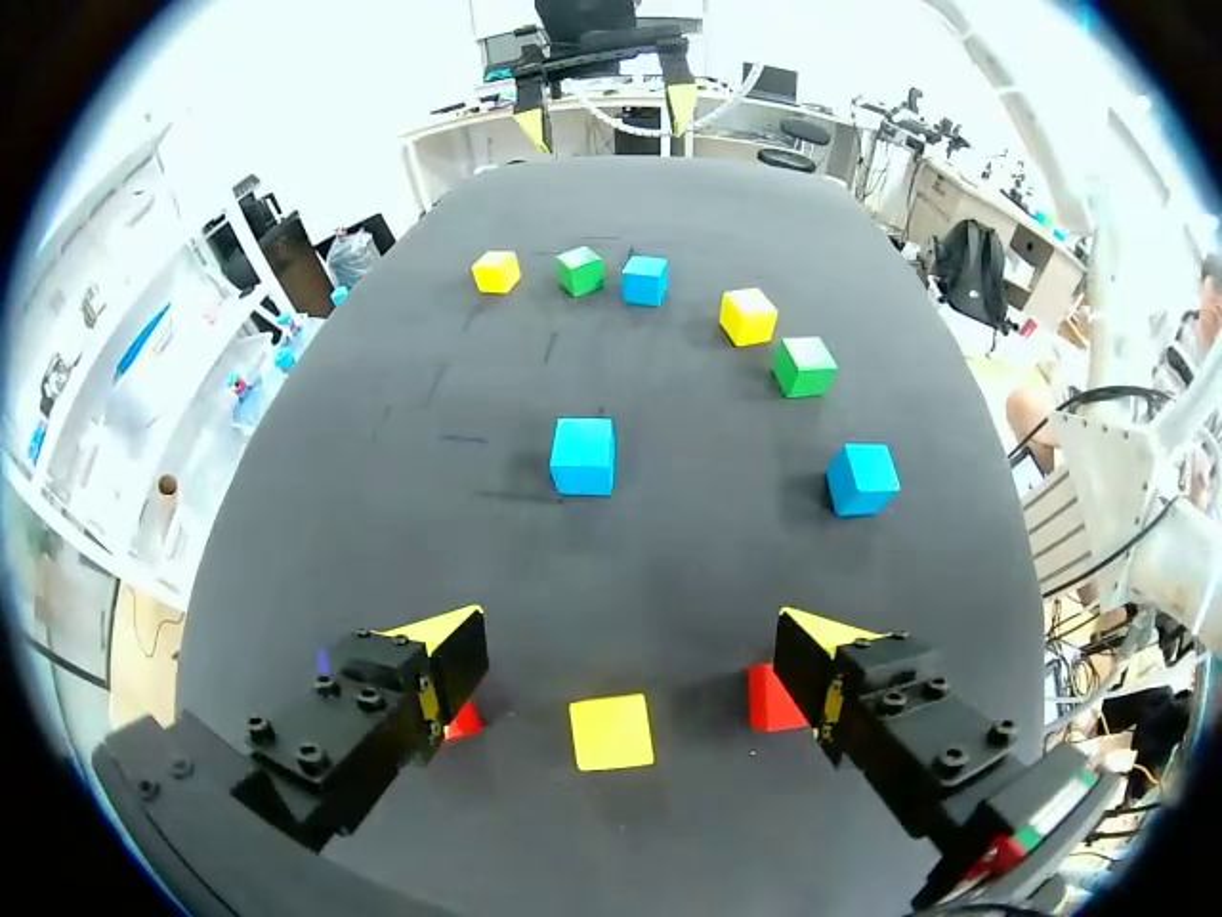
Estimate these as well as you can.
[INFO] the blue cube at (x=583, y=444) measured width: 32 millimeters
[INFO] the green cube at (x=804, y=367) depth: 229 millimeters
